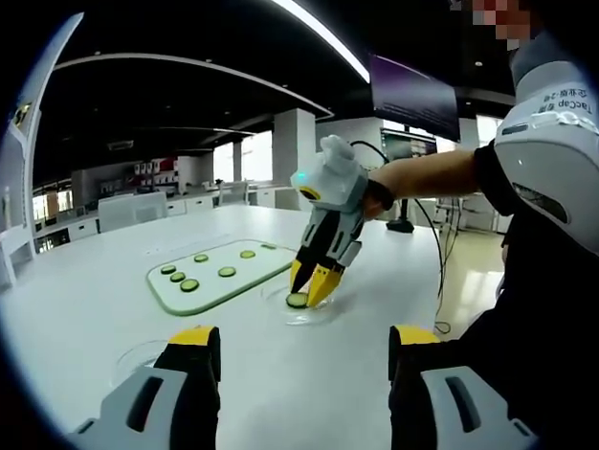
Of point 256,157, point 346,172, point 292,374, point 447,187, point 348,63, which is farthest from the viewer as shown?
point 256,157

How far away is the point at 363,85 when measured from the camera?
3149 millimetres

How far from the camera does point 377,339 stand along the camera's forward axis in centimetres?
18.2

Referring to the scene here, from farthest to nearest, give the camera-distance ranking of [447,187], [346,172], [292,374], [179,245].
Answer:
[179,245]
[447,187]
[346,172]
[292,374]

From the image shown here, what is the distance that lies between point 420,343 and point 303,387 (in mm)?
113

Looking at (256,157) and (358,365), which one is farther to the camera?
(256,157)

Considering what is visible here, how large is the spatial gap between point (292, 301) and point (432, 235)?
1.763 feet

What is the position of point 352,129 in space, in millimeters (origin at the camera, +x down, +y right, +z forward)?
(-2462, 1354, 4690)

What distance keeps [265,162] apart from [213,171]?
1743 mm

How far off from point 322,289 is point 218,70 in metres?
3.492

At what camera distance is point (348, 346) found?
178 mm

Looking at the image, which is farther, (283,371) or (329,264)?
(329,264)

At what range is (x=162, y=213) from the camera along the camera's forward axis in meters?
0.972

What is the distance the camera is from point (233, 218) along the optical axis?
85.9cm

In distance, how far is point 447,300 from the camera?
1.410 metres

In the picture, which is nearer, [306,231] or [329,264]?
[329,264]

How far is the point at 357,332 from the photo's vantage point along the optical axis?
0.197m

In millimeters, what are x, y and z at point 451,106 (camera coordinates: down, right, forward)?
(-663, 831, 735)

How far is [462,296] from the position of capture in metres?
1.402

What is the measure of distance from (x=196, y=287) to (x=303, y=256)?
17.5 cm

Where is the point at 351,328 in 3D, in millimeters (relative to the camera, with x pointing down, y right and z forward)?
(118, 59, 204)

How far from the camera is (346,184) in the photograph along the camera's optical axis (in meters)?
0.223

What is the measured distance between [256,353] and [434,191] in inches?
12.76
